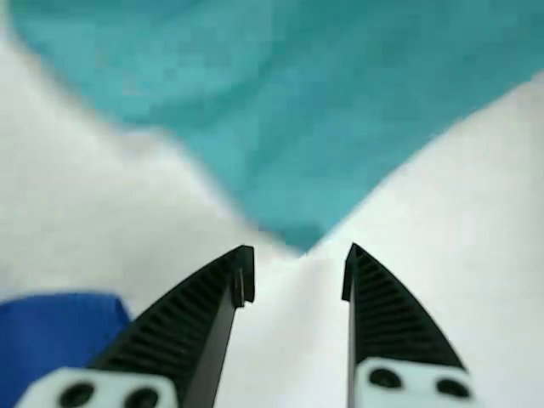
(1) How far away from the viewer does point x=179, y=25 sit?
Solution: approximately 126 millimetres
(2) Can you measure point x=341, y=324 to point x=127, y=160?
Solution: approximately 107 millimetres
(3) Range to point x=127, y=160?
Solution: approximately 139 millimetres
